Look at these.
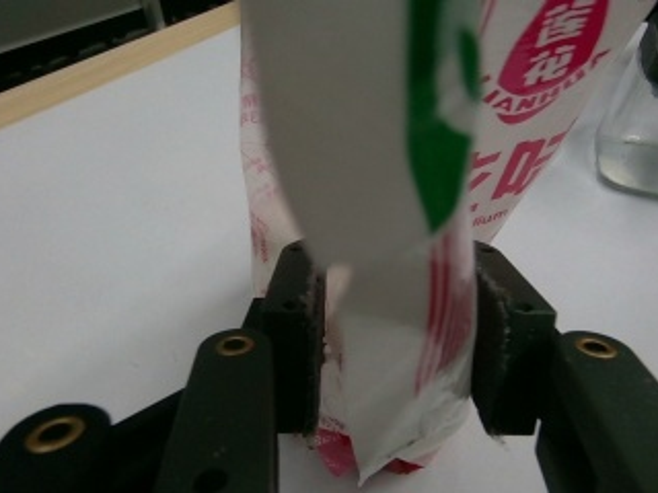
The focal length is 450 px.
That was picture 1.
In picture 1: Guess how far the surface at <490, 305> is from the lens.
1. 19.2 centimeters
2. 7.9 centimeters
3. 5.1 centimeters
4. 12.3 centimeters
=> 2.
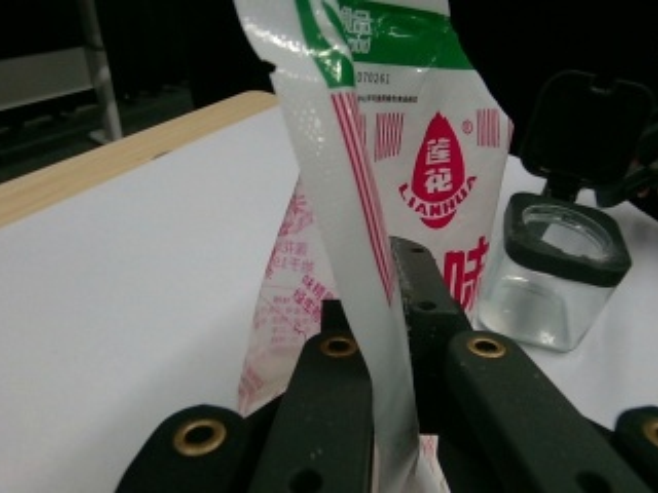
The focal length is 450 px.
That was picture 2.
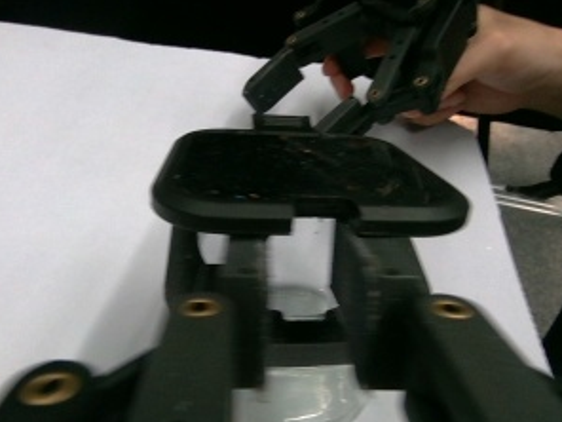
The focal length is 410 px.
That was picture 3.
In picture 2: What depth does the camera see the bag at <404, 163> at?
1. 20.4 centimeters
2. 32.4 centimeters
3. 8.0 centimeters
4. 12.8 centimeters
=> 4.
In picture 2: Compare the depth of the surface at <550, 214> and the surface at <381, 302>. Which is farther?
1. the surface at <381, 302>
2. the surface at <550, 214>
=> 2.
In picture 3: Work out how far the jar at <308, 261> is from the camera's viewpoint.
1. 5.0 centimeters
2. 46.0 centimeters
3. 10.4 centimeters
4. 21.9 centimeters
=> 4.
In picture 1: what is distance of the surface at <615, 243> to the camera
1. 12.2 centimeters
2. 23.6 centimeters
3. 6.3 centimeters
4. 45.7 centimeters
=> 2.
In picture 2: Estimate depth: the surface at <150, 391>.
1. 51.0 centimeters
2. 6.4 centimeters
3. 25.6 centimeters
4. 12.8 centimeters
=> 3.
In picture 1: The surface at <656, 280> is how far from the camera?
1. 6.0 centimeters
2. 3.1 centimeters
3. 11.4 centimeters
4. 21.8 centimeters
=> 4.
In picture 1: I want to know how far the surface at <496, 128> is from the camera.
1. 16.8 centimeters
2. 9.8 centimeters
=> 2.
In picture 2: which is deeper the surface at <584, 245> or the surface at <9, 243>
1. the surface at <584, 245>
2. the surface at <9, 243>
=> 2.
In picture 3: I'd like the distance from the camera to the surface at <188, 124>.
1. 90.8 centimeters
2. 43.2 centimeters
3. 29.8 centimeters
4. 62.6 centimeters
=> 3.
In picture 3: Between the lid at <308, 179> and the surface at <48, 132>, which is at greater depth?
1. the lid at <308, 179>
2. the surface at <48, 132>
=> 2.
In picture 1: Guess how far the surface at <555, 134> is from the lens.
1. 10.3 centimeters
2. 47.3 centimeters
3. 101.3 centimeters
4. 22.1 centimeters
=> 1.
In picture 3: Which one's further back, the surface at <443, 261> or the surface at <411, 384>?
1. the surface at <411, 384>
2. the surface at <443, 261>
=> 2.
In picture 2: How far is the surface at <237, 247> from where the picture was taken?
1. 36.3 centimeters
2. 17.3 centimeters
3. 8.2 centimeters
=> 1.
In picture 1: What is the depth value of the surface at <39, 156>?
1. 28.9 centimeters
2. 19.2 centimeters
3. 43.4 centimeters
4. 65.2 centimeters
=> 1.
